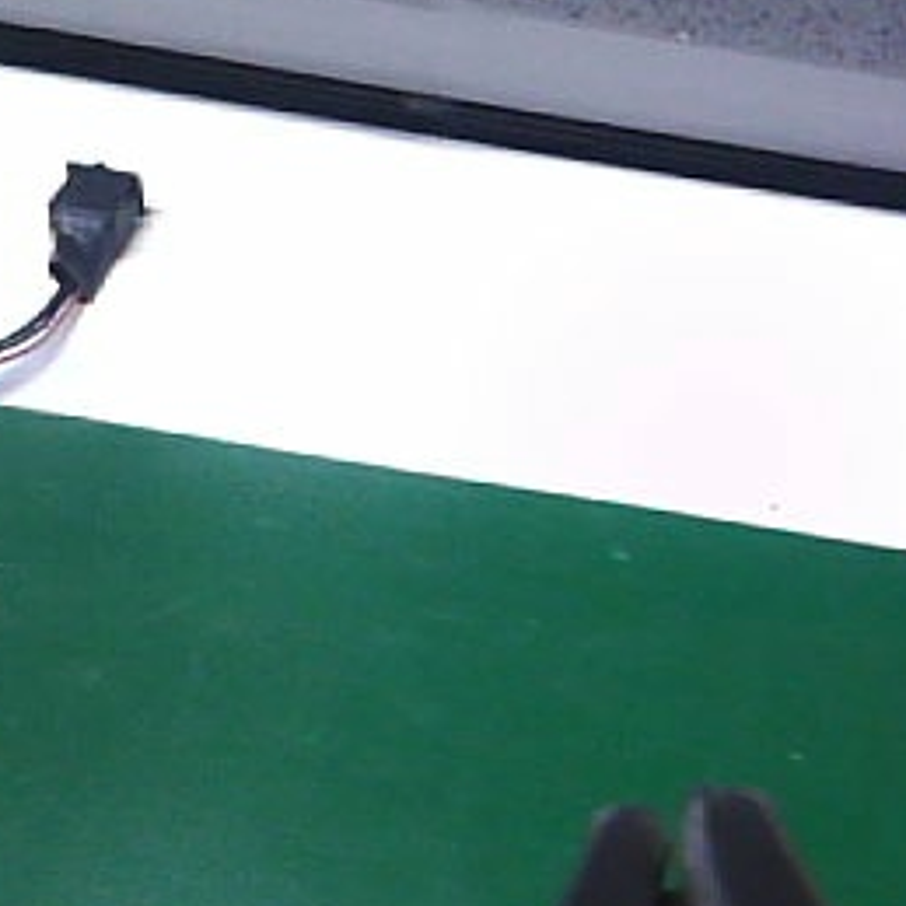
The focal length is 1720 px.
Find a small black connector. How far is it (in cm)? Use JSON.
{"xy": [96, 211], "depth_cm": 47.5}
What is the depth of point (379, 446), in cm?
44.9
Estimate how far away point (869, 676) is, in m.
0.34
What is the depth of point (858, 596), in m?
0.35
